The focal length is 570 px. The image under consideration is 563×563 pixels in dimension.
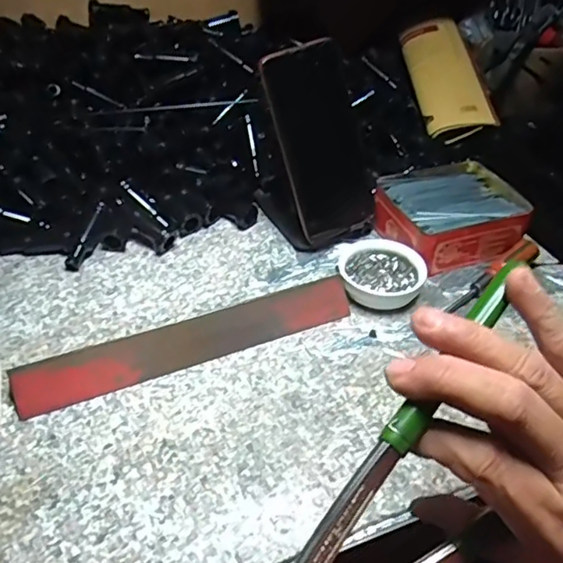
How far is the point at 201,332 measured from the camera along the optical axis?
444 millimetres

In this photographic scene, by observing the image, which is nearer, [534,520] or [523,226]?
[534,520]

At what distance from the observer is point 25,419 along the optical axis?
0.397m

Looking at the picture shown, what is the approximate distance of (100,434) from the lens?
0.389 m

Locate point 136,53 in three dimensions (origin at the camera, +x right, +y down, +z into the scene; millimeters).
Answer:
(-157, -246, 619)

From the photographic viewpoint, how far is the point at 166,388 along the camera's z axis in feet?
1.377

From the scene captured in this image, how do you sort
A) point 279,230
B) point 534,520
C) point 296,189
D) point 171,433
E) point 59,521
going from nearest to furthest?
point 534,520
point 59,521
point 171,433
point 296,189
point 279,230

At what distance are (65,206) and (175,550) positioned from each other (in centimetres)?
33.8

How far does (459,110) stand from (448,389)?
55.2 cm

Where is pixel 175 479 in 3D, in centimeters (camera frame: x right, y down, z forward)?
(-6.7, 12.6, 36.6)

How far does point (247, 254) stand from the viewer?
545 mm

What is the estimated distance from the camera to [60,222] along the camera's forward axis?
53.9 centimetres

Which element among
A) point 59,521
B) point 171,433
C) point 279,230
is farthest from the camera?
point 279,230

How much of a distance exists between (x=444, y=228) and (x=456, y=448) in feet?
1.086

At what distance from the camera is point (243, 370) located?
1.430 ft

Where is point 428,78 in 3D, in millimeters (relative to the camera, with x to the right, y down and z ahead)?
(187, -258, 729)

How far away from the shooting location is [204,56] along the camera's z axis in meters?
0.649

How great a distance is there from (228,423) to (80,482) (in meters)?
0.101

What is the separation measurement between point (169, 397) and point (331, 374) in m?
0.121

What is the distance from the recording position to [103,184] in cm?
57.9

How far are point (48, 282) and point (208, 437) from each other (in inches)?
8.69

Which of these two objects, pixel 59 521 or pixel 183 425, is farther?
pixel 183 425

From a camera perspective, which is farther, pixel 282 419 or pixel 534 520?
pixel 282 419
